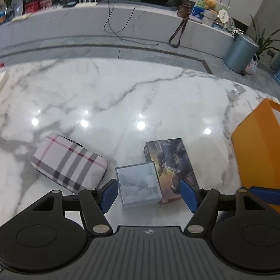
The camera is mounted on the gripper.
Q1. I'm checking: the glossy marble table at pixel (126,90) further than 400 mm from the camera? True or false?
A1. false

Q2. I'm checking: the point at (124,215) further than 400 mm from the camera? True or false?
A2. false

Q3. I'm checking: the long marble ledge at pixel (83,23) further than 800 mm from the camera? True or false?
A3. true

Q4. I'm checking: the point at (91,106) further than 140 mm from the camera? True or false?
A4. true

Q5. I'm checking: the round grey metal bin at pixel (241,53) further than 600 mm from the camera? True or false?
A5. true

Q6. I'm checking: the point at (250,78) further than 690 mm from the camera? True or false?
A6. true

